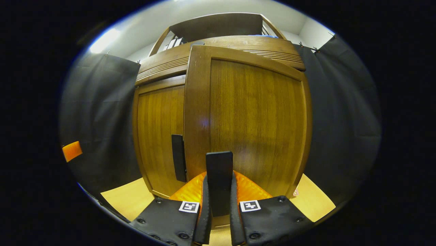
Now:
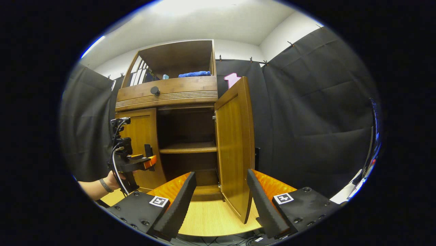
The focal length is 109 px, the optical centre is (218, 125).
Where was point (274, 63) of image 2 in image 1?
[326, 51]
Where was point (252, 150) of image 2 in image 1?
moved
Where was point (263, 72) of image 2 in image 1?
[318, 59]
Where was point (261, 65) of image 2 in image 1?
[312, 51]
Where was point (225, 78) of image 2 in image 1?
hidden
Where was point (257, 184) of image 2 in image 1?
on the gripper
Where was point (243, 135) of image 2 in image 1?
moved
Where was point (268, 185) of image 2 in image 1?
on the gripper
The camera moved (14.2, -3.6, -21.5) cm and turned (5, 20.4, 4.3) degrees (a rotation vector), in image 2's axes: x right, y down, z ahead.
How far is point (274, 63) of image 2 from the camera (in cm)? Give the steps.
Same point in image 1: (326, 51)
Lens distortion: too large to triangulate
Depth by eye: about 96.5 cm
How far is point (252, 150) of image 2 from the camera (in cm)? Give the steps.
Same point in image 1: it moved, so can't triangulate
Depth by eye: about 19.9 cm
